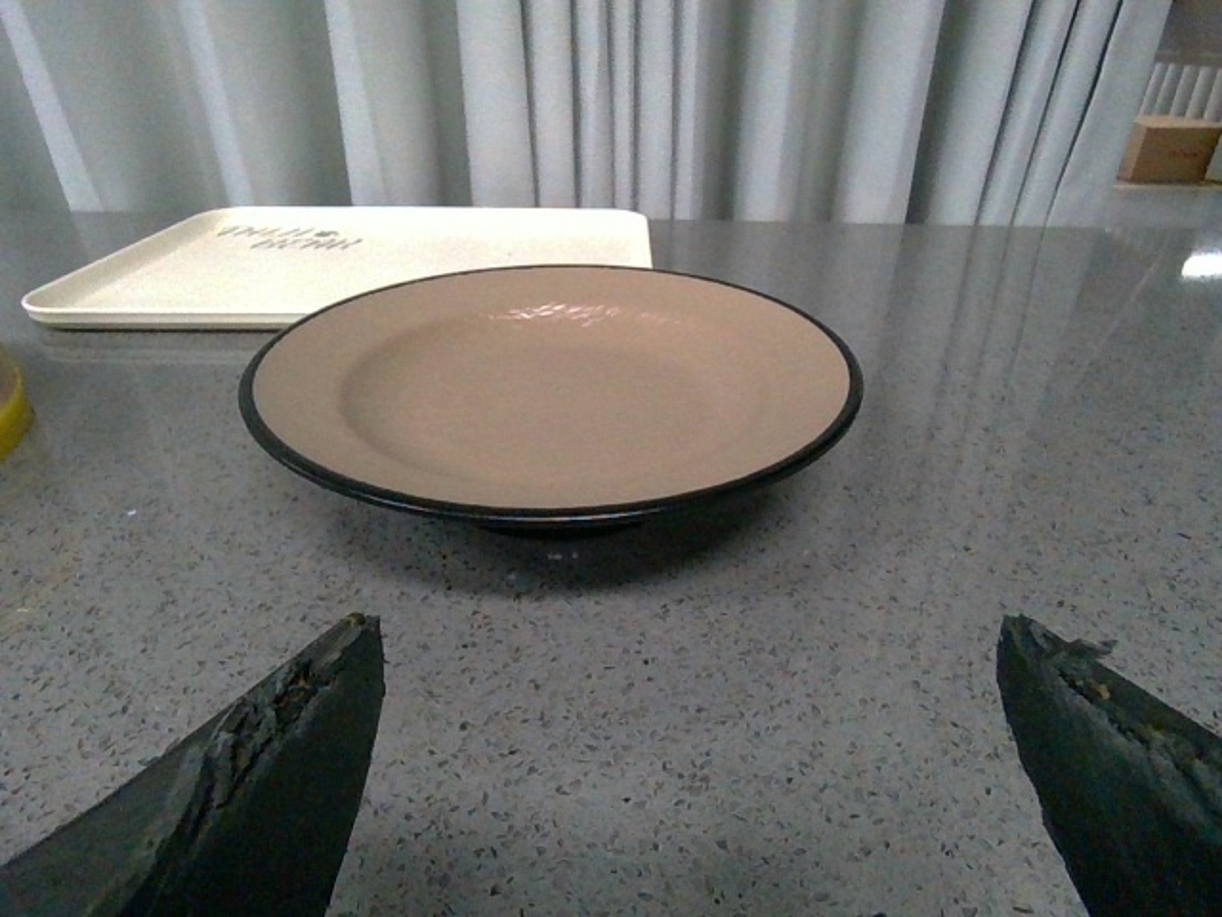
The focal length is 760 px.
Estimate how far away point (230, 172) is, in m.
0.698
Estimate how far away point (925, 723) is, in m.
0.196
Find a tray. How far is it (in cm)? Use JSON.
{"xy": [384, 268], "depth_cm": 54.7}
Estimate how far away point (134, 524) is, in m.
0.273
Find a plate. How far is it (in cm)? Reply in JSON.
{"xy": [556, 383], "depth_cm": 33.2}
